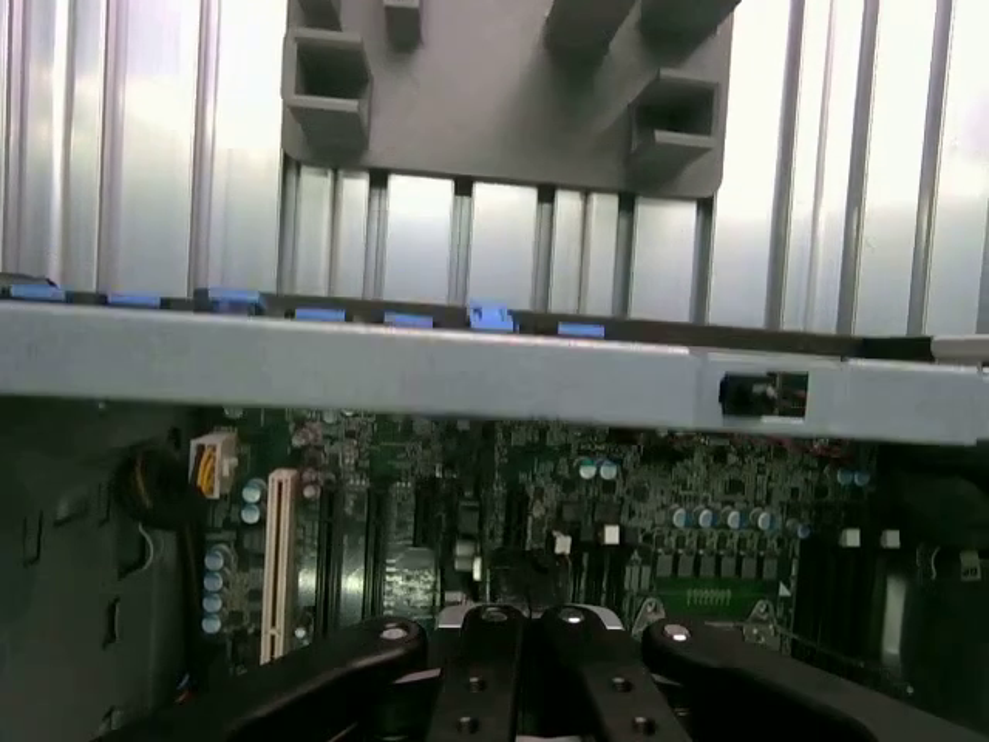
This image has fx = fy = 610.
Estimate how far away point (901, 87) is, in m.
0.31
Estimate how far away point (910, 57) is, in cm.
30.9
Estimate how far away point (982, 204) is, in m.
0.32
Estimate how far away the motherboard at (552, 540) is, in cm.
27.2
